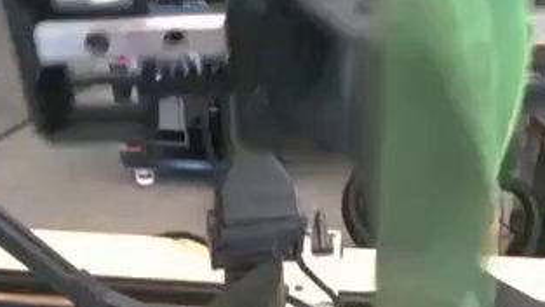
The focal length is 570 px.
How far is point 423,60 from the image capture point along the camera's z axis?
74 mm

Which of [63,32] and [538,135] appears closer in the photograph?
[63,32]

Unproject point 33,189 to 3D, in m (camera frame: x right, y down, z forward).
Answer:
(-1.157, 0.179, 2.827)

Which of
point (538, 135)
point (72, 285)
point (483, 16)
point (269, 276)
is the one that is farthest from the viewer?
point (538, 135)

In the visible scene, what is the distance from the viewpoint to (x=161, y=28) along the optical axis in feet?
0.50

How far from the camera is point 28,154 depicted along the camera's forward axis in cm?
324.1

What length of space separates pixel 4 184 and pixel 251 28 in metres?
3.05

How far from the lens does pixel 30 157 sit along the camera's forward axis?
10.464 ft

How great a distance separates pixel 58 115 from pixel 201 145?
2712 millimetres

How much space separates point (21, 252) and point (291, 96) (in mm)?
465

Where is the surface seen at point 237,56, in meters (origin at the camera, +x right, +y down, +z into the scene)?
(-0.008, -0.024, 0.142)

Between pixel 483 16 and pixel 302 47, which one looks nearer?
pixel 483 16

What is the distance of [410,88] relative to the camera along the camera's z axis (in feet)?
0.25

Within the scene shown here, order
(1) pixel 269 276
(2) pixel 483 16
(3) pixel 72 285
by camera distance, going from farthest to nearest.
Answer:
(3) pixel 72 285, (1) pixel 269 276, (2) pixel 483 16

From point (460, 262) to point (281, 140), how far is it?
0.08 m

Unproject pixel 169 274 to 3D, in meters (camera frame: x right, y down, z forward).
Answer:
(-0.113, 0.135, 0.628)

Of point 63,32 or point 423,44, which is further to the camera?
point 63,32

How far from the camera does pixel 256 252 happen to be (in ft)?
1.60

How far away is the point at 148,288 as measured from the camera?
1.939 feet

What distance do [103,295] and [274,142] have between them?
0.45 m

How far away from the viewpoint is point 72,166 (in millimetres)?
3091

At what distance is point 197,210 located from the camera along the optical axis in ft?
8.60

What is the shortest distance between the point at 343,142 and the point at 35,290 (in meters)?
0.56
